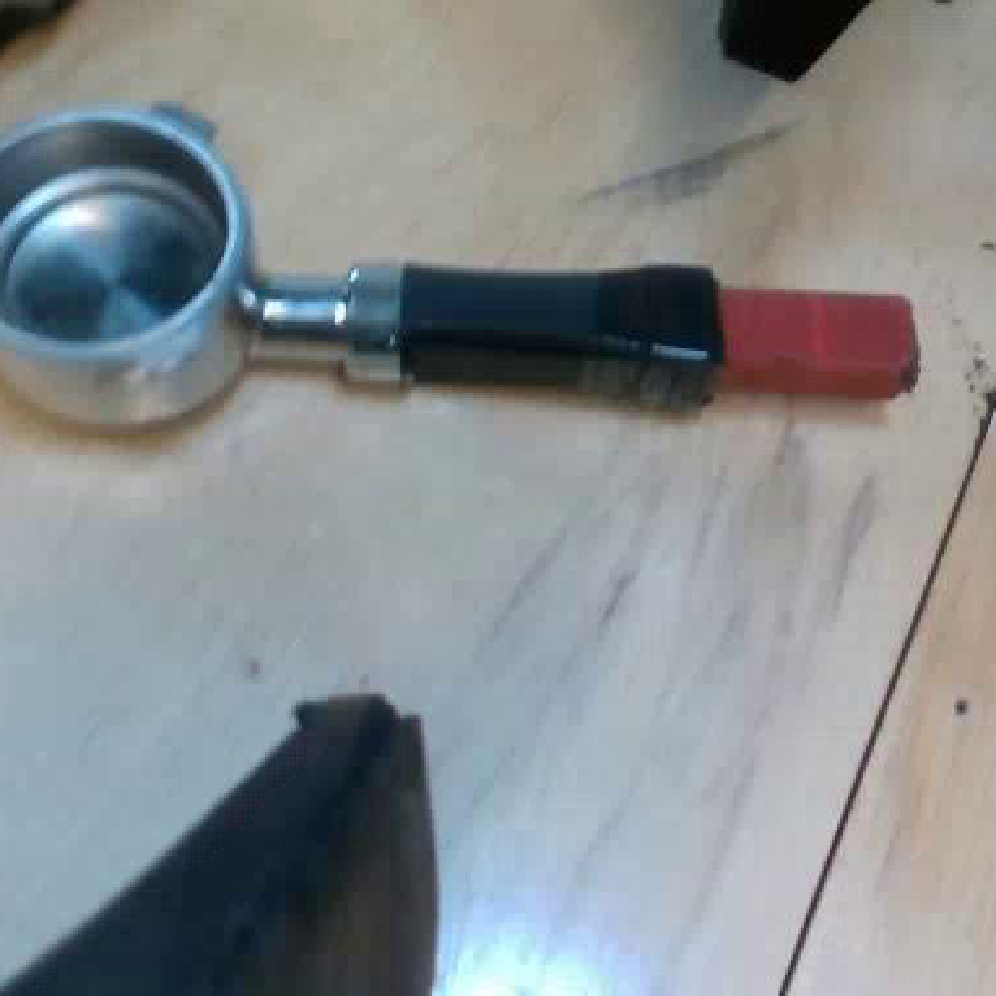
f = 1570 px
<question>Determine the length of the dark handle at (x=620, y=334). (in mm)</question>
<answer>70 mm</answer>
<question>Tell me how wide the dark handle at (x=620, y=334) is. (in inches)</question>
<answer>1 in</answer>
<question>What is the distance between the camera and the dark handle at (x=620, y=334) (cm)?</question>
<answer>34 cm</answer>
